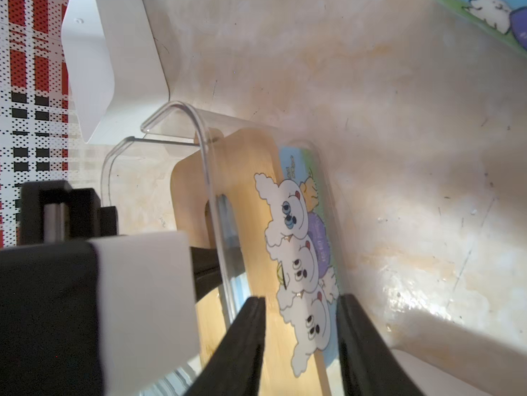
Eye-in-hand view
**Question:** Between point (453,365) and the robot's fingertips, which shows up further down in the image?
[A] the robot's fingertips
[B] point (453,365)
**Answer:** B

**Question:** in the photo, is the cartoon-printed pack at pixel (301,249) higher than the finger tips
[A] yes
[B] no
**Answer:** A

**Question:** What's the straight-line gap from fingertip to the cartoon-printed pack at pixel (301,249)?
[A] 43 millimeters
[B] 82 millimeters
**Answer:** A

